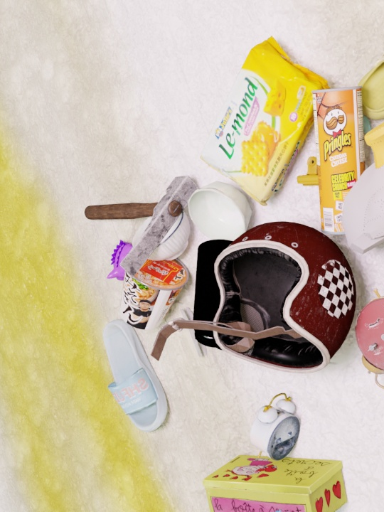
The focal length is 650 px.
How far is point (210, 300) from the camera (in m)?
1.117
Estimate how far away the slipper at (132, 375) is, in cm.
134.2
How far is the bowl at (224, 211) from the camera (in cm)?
115.5
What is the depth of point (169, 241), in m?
1.207
